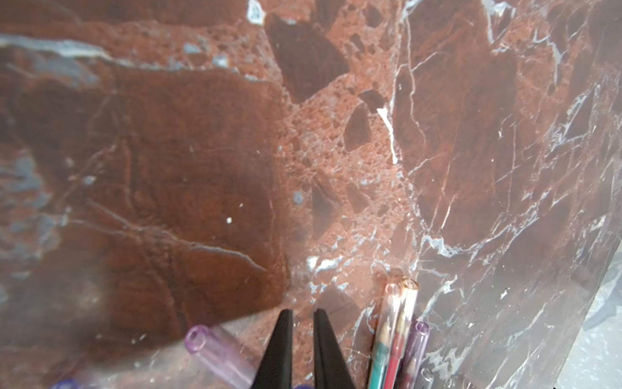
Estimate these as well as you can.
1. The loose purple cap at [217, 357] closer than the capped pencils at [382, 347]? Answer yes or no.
Yes
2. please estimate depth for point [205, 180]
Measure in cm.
7.6
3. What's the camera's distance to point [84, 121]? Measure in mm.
58
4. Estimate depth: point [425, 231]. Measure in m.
0.143
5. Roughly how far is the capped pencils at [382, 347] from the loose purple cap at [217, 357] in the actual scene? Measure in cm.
9.2
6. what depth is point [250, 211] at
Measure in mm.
86
